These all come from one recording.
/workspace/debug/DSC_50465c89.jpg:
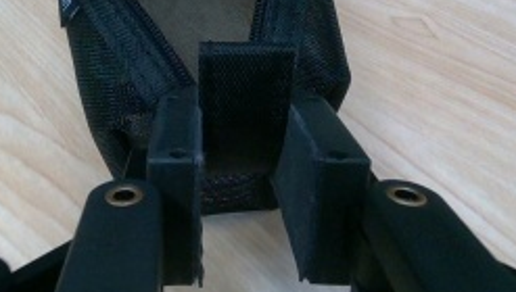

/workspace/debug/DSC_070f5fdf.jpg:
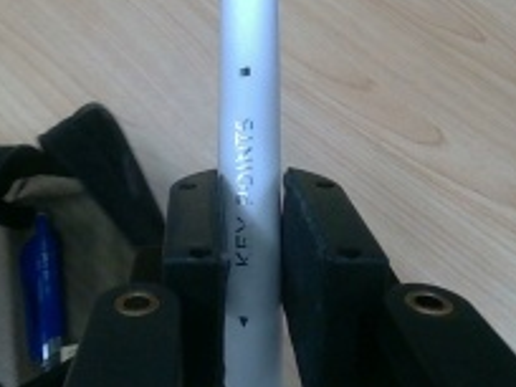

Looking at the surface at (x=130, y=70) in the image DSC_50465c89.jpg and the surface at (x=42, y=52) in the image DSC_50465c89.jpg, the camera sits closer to the surface at (x=130, y=70) in the image DSC_50465c89.jpg.
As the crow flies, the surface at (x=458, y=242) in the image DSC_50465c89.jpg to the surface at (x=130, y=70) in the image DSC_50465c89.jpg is 7.1 centimeters.
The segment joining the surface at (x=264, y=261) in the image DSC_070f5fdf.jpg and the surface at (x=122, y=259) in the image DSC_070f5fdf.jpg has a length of 14.5 centimeters.
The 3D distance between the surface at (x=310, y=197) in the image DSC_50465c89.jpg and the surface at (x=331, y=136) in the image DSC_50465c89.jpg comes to 1.2 centimeters.
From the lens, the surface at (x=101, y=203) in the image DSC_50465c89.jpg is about 6.8 centimeters away.
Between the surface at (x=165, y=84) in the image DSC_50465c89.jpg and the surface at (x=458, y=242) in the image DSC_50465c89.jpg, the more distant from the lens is the surface at (x=165, y=84) in the image DSC_50465c89.jpg.
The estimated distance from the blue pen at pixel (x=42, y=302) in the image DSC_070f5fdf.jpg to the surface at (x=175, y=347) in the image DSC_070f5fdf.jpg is 16.7 centimeters.
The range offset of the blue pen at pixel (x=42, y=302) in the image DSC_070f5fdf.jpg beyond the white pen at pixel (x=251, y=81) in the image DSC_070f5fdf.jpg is 11.2 centimeters.
